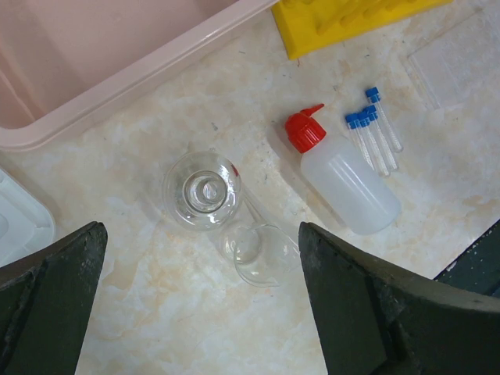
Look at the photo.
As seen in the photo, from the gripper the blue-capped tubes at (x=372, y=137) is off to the right.
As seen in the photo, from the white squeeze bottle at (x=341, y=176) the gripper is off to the left.
